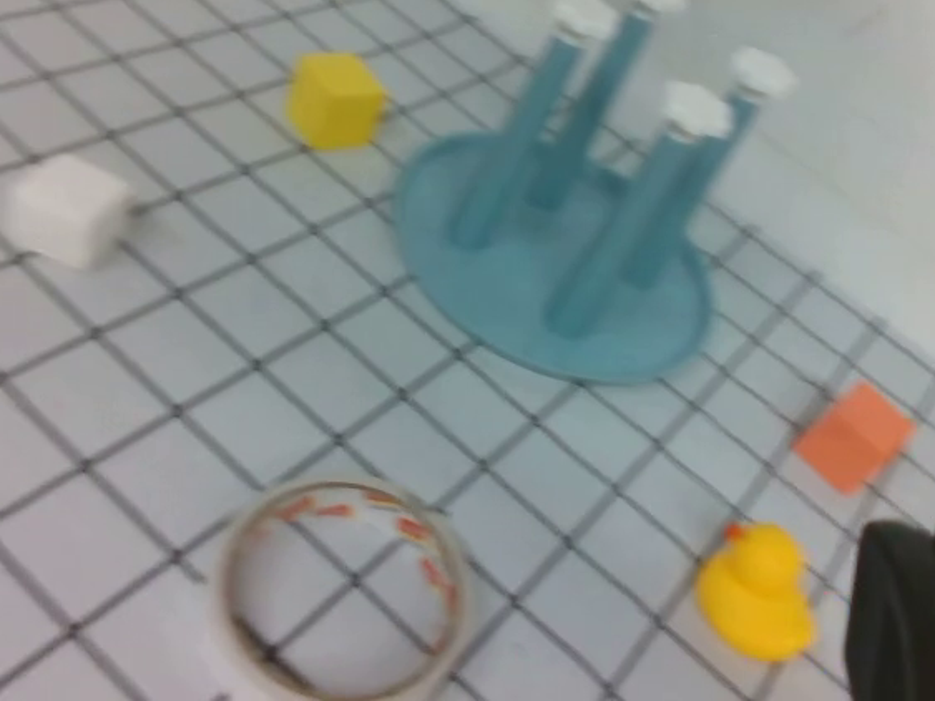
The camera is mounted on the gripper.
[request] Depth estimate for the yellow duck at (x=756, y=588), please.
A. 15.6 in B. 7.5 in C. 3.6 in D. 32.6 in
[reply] A.
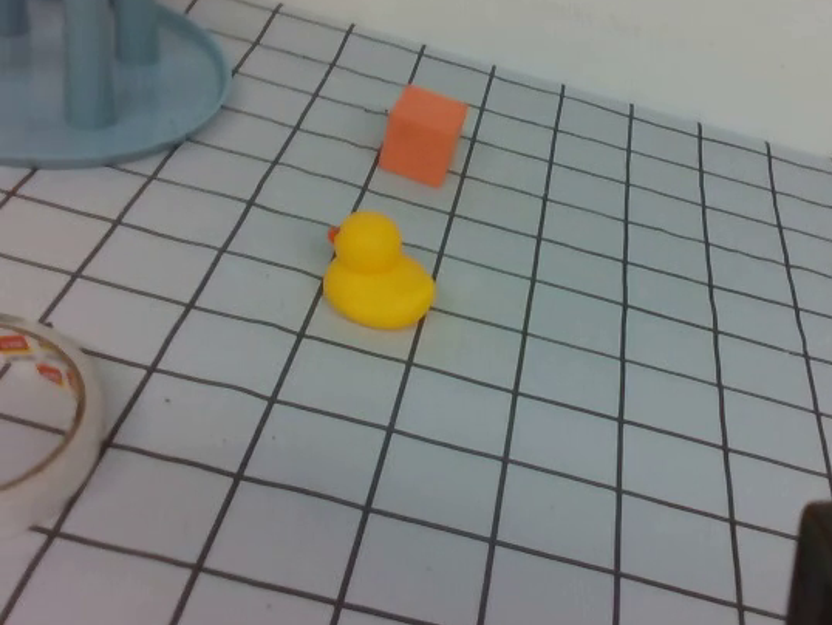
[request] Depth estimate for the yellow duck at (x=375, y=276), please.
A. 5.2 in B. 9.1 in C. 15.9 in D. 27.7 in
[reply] C.
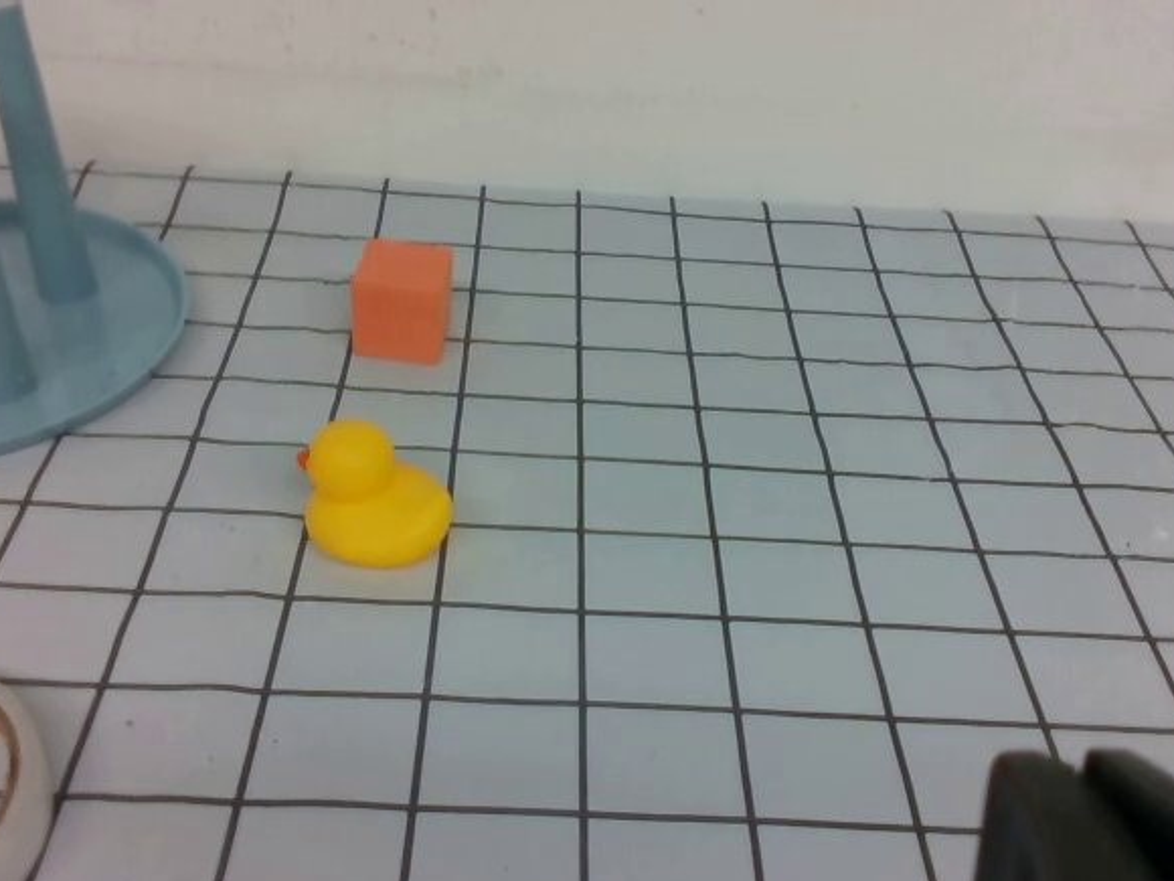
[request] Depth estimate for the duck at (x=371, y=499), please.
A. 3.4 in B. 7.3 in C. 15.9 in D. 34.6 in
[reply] C.
